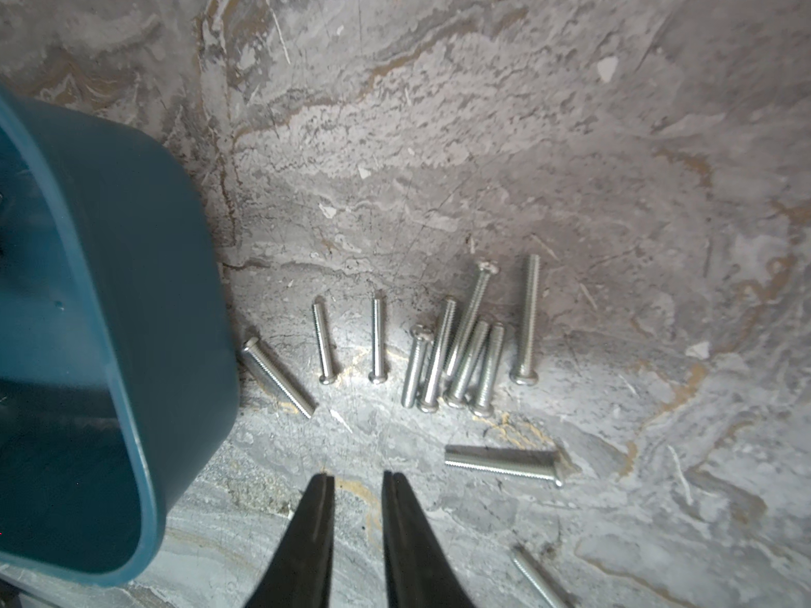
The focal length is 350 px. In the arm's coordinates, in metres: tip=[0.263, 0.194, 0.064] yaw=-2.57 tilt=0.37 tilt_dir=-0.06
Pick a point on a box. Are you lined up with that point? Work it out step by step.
Box: at (141, 287)
Spot straight below the gripper: (401, 395)
Offset right in the picture ≈ -0.074 m
Offset up in the picture ≈ 0.046 m
Picture right, in the arm's axes = (cos(yaw), sin(yaw)) = (cos(-2.57), sin(-2.57)) = (-0.841, -0.541)
Picture up, in the arm's axes = (-sin(yaw), cos(yaw)) = (0.541, -0.841)
Move = offset right · picture right + offset up · picture up = -0.074 · (-0.841, -0.541) + 0.046 · (0.541, -0.841) = (0.087, 0.001) m
Target = tip + move = (0.263, 0.194) + (0.087, 0.001) = (0.350, 0.195) m
Length of the move = √(0.087² + 0.001²) = 0.087 m
Lined up (within 0.02 m)? 0.087 ≥ 0.02, so no
